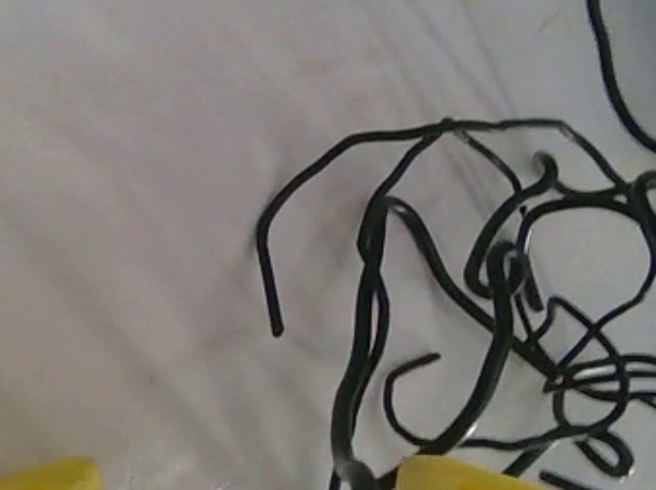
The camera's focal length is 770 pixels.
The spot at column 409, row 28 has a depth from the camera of 161 mm.
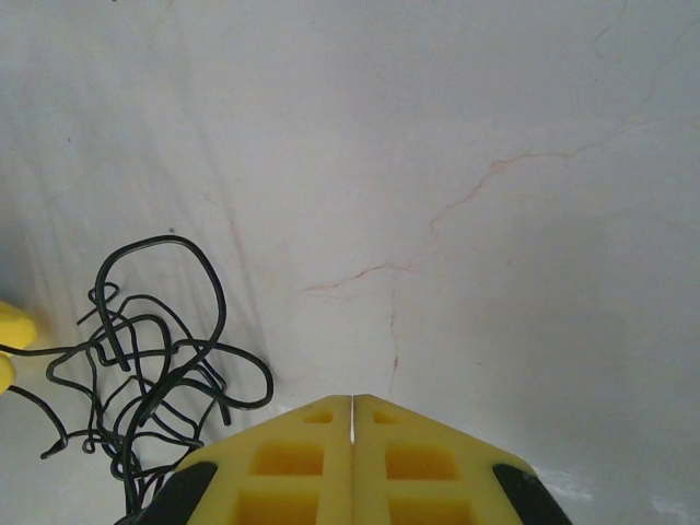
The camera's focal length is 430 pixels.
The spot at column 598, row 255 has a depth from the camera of 127 mm.
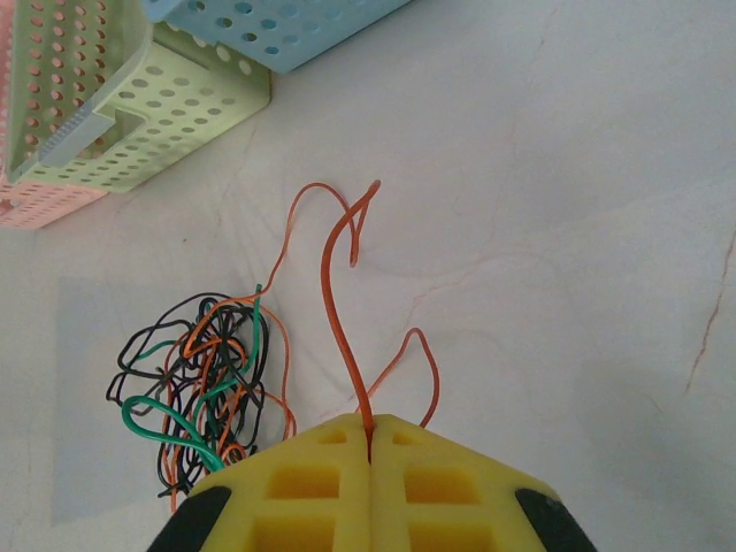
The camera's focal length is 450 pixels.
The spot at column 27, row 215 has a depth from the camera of 450 mm.
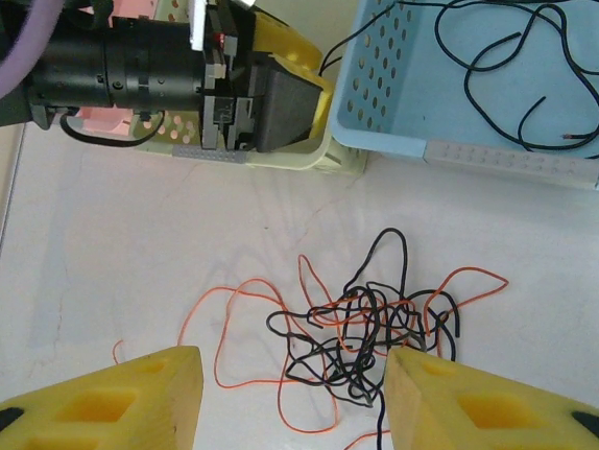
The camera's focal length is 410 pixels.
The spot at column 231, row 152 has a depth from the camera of 299 mm.
